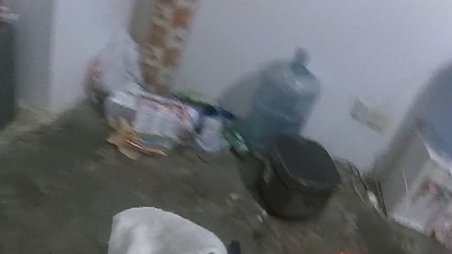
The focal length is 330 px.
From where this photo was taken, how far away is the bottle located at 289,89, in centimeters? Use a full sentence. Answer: The range from the camera to the bottle located at 289,89 is 126.1 cm.
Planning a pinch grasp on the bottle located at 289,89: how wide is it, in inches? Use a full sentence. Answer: The real width of the bottle located at 289,89 is roughly 9.7 in.
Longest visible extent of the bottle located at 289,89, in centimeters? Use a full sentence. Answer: The overall length of the bottle located at 289,89 works out to 46.7 cm.
